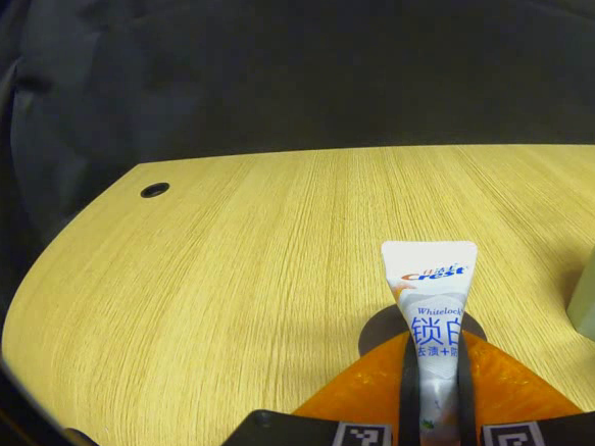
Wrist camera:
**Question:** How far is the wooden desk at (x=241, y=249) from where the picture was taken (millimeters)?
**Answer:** roughly 420 mm

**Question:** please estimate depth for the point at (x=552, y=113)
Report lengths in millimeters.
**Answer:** roughly 480 mm

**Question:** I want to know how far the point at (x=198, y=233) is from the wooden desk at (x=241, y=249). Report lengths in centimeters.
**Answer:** roughly 8.8 cm

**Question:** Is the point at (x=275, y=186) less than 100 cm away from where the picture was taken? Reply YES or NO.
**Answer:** YES

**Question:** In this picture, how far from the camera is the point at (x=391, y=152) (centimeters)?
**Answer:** roughly 59.0 cm

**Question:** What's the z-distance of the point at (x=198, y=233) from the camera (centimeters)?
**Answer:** roughly 46.5 cm

